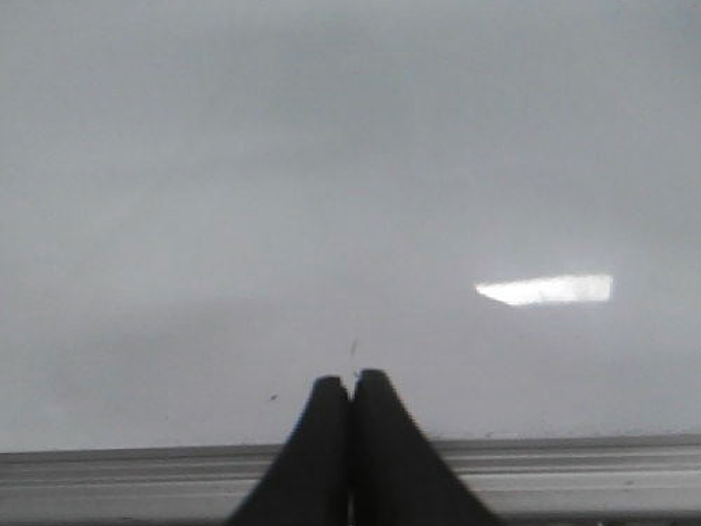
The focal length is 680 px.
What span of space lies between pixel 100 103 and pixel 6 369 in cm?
7.5

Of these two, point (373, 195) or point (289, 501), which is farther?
point (373, 195)

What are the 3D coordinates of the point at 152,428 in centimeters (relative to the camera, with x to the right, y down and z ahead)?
(-5.1, 4.3, 18.0)

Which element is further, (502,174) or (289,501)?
(502,174)

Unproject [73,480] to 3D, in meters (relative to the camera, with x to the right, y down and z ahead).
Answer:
(-0.072, 0.056, 0.182)

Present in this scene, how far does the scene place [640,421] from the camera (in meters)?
0.17

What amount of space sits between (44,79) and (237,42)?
2.04 inches

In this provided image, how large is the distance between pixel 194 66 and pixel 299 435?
0.11 m

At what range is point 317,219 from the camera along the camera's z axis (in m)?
0.17

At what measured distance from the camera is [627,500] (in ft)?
0.54

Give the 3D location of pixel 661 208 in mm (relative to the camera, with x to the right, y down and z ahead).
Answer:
(74, -13, 164)

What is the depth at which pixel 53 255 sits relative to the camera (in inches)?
7.14

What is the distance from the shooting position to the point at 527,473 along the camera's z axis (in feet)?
0.55

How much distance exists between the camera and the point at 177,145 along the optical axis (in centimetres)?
17.6

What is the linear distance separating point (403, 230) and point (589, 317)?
5.0cm

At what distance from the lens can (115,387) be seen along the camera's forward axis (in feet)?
0.59

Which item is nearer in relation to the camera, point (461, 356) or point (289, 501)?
point (289, 501)

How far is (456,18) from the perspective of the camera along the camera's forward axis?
0.17 m

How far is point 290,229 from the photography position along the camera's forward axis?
0.17 metres

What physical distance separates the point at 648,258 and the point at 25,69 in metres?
0.16

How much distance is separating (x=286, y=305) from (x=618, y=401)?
84 millimetres
